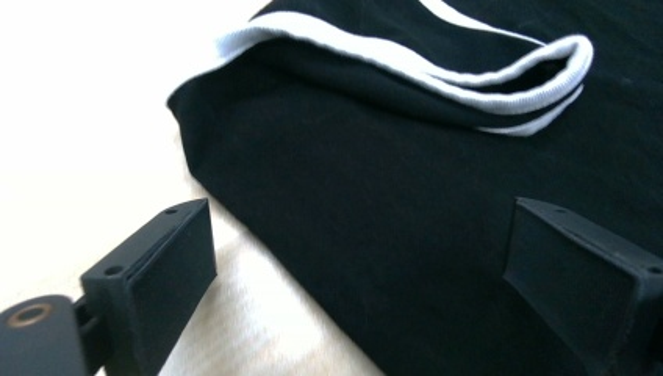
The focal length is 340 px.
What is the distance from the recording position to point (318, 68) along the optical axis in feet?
0.413

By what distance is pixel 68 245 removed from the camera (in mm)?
107

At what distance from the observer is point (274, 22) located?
12.2 centimetres

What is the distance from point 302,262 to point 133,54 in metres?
0.124

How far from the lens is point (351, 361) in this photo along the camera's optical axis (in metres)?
0.097

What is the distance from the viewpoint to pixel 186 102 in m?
0.112

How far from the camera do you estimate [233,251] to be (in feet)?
0.362

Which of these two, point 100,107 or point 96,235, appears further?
point 100,107

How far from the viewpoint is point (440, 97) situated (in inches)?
5.15

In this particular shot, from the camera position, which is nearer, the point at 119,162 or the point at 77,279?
the point at 77,279

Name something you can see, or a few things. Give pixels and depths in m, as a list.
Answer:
- black cloth (376, 204): 0.102 m
- folded white-trimmed strap (501, 74): 0.134 m

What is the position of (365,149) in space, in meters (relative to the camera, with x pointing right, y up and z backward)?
(0.011, 0.013, -0.115)

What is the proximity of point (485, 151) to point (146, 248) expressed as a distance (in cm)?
10.9

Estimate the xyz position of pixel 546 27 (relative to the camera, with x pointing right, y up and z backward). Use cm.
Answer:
(11.0, 8.2, -17.2)

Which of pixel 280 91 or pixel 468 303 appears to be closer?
pixel 468 303

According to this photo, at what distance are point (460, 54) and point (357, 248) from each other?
4.29 inches

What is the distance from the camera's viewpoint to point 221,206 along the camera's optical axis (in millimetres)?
105

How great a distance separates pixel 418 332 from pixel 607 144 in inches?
4.37
